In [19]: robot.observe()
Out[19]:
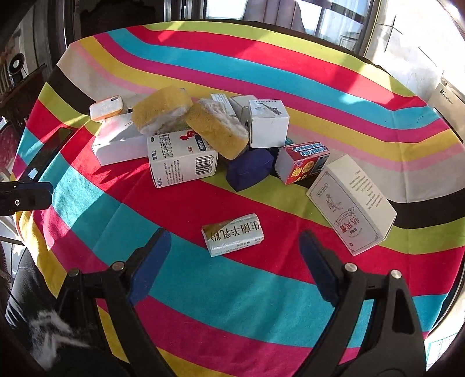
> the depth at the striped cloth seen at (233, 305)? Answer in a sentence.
The depth of the striped cloth seen at (233, 305) is 120 millimetres.
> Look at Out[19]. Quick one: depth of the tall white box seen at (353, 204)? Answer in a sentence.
The tall white box seen at (353, 204) is at a depth of 141 millimetres.
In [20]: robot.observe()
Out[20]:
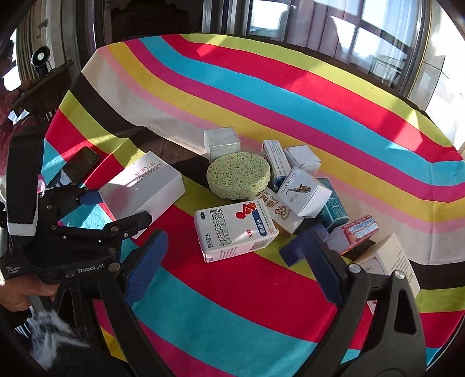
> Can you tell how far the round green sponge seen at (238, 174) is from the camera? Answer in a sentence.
From where the picture was taken, the round green sponge seen at (238, 174) is about 207 millimetres away.
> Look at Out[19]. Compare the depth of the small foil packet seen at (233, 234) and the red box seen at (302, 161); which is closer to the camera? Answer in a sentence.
Of the small foil packet seen at (233, 234) and the red box seen at (302, 161), the one in front from the camera's view is the small foil packet.
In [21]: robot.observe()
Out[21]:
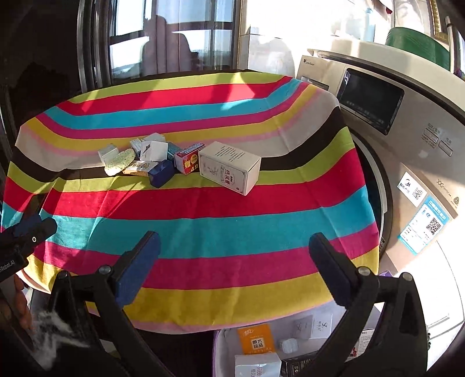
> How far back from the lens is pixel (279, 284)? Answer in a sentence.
Seen from the camera, pixel (279, 284) lies at a depth of 182 millimetres.
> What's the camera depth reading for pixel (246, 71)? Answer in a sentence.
The photo places pixel (246, 71) at a depth of 506 millimetres.
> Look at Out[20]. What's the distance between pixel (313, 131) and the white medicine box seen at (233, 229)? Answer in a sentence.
The segment joining pixel (313, 131) and the white medicine box seen at (233, 229) has a length of 257 millimetres.
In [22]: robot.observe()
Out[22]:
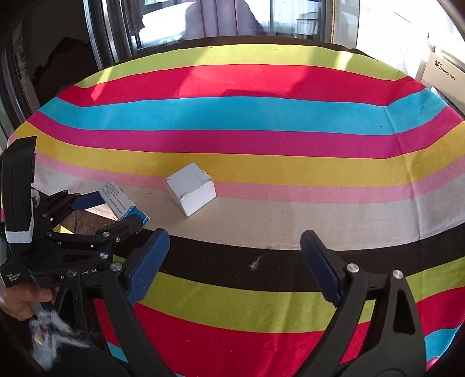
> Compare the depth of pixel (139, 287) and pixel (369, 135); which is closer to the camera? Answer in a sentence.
In the depth comparison of pixel (139, 287) and pixel (369, 135), the closer one is pixel (139, 287).
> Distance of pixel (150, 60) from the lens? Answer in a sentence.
The camera sees pixel (150, 60) at a depth of 281 millimetres.
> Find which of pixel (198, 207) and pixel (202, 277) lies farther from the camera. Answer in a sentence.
Of pixel (198, 207) and pixel (202, 277), the more remote from the camera is pixel (198, 207).
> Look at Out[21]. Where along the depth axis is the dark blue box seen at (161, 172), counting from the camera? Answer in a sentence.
The photo places the dark blue box seen at (161, 172) at a depth of 291 millimetres.
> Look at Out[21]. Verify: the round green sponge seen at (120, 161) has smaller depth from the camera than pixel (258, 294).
No.
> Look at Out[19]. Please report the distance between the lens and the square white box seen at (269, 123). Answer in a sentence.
The camera's distance to the square white box seen at (269, 123) comes out to 174 millimetres.
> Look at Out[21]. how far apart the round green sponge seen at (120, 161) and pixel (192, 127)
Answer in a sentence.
A string stretched from the round green sponge seen at (120, 161) to pixel (192, 127) would measure 223 millimetres.
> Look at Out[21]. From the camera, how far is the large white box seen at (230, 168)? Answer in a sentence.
Seen from the camera, the large white box seen at (230, 168) lies at a depth of 275 millimetres.
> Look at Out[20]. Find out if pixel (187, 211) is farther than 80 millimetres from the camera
Yes.
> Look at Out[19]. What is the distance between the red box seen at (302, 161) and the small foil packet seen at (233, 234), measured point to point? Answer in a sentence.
The distance separating the red box seen at (302, 161) and the small foil packet seen at (233, 234) is roughly 103 millimetres.
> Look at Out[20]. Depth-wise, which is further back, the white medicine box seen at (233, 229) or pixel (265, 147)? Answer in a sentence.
In terms of distance to the camera, between the white medicine box seen at (233, 229) and pixel (265, 147) the larger belongs to pixel (265, 147).
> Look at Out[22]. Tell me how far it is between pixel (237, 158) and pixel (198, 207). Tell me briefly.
Straight-line distance, pixel (237, 158) to pixel (198, 207): 88 millimetres.
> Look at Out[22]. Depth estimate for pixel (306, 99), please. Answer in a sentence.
Pixel (306, 99) has a depth from the camera of 261 millimetres.
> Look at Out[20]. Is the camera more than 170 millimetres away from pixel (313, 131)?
Yes.
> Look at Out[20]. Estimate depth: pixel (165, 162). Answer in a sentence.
In camera coordinates, pixel (165, 162) has a depth of 196 millimetres.
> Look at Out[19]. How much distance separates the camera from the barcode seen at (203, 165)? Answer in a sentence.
The z-distance from the camera to the barcode seen at (203, 165) is 179 millimetres.
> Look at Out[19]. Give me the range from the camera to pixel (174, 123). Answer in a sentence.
In camera coordinates, pixel (174, 123) has a depth of 167 millimetres.
